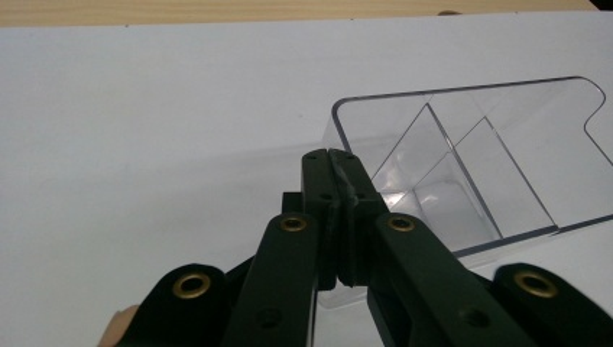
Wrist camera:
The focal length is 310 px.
Question: distance camera the point at (81,327)
Answer: around 152 mm

Question: How much deeper does the point at (438,181) sit in the image than the point at (127,285)?
Answer: around 64 mm

Question: Where along the depth axis is the point at (156,155), counting from the camera?
Answer: around 203 mm

